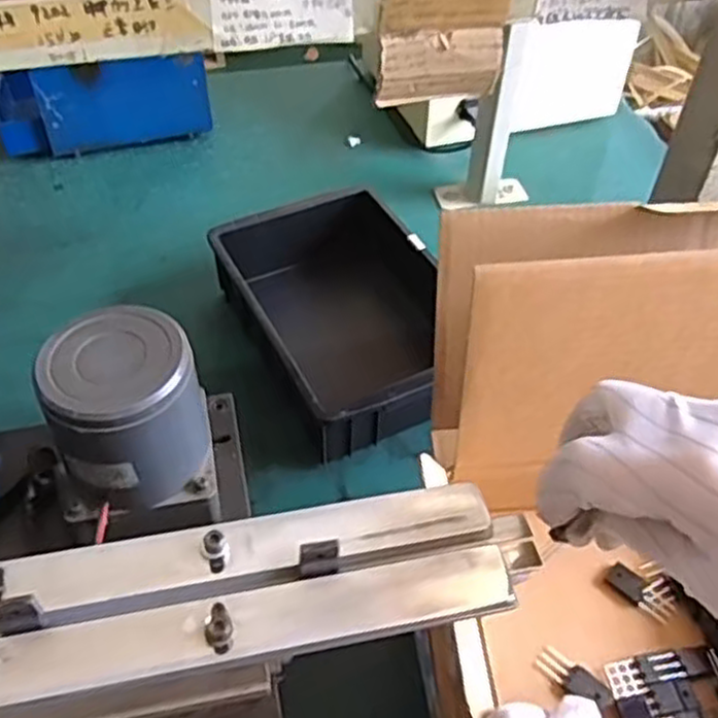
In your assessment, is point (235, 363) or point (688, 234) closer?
point (688, 234)

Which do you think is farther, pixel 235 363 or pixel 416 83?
pixel 235 363

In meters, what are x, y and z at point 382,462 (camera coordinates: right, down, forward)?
(0.022, 0.095, 0.724)

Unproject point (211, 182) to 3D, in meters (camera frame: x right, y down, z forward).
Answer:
(-0.202, -0.243, 1.030)

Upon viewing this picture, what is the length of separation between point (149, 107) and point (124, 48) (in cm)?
65.0

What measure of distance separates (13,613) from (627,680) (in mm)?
316

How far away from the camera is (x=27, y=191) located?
100.0 centimetres

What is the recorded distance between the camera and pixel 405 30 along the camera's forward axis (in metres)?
0.47

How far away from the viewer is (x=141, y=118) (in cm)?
104.7

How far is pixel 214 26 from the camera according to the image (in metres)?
0.43

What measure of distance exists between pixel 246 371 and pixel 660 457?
574 millimetres

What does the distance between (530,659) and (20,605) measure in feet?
0.92

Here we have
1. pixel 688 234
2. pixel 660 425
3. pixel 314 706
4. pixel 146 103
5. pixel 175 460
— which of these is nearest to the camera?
pixel 660 425

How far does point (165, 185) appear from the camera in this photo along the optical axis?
3.350 ft

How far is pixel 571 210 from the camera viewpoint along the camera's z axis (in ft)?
1.47

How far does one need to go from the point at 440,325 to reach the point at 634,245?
126 mm

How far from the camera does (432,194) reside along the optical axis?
101.6cm

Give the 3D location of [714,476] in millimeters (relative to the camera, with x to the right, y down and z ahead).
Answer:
(116, 38, 256)

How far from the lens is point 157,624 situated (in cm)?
29.1

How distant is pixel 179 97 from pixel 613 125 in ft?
2.11

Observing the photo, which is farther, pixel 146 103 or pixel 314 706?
pixel 146 103

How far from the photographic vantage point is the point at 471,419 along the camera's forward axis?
0.44 m

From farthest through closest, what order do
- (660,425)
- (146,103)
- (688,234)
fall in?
(146,103)
(688,234)
(660,425)
